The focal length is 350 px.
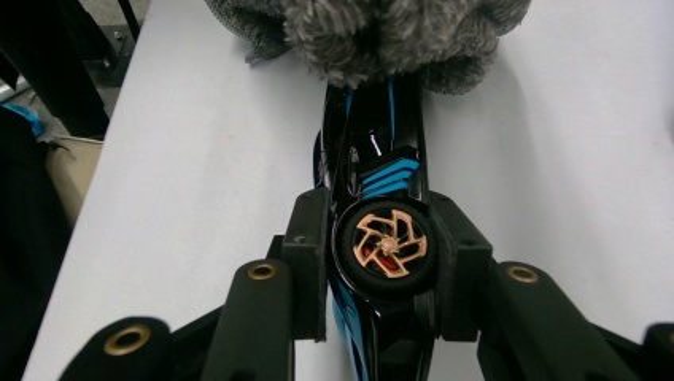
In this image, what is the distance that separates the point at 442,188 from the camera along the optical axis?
6.26 inches

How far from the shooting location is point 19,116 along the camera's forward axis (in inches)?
11.27

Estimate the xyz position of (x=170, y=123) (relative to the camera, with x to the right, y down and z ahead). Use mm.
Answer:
(-89, -37, 185)

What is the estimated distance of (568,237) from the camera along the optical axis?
0.475ft

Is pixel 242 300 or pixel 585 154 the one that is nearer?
pixel 242 300

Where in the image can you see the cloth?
[382,30]

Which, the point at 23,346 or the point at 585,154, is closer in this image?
the point at 585,154

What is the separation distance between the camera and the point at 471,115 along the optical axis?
0.18 meters

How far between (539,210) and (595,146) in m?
0.05

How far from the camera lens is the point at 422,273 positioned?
0.08 meters

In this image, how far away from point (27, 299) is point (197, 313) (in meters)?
0.15

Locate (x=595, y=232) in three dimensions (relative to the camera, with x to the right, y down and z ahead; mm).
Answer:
(110, 17, 145)

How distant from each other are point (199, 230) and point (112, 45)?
140.5cm

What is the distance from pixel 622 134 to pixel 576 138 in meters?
0.02

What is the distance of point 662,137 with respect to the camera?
167mm

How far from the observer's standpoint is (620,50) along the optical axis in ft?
0.65

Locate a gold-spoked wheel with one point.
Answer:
[388, 245]

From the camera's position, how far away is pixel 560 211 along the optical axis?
0.494 ft

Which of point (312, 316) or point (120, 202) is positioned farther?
point (120, 202)
